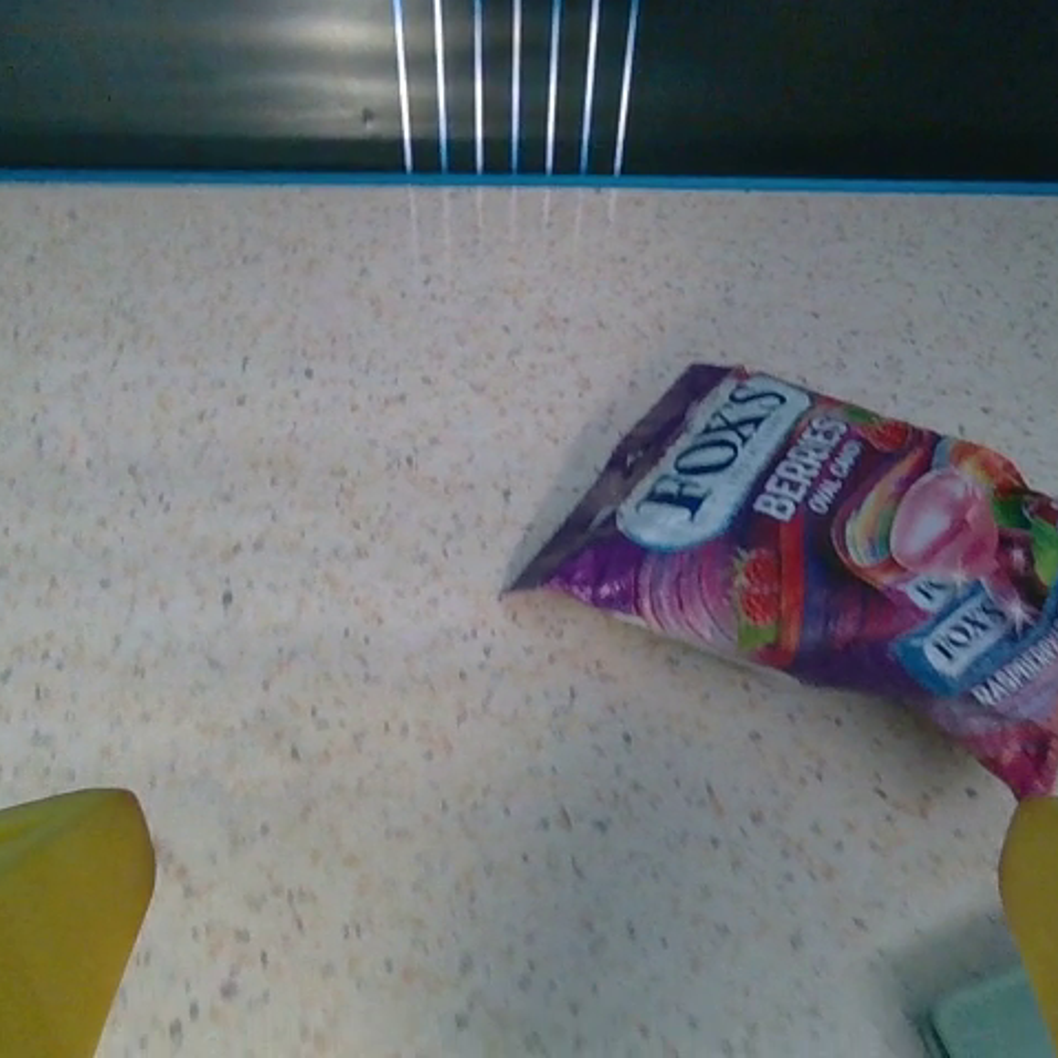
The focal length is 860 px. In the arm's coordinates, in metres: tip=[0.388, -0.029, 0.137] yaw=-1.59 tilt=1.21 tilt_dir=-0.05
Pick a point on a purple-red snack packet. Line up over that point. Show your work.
Purple-red snack packet: at (813, 537)
Where the gripper would land: below the picture
Gap right in the picture ~ 0.073 m
Gap up in the picture ~ 0.119 m
Picture right, in the arm's axes = (cos(yaw), sin(yaw)) = (cos(-1.59), sin(-1.59)) = (-0.019, -1.000)
Picture up, in the arm's axes = (-sin(yaw), cos(yaw)) = (1.000, -0.019)
Move = gap right * picture right + gap up * picture up = 0.073 * (-0.019, -1.000) + 0.119 * (1.000, -0.019) = (0.118, -0.075) m
New position = tip + move = (0.388, -0.029) + (0.118, -0.075) = (0.506, -0.104) m
Distance to move = sqrt(0.118**2 + (-0.075)**2) = 0.140 m
Already lined up (within 0.02 m)? 0.140 >= 0.02, so no
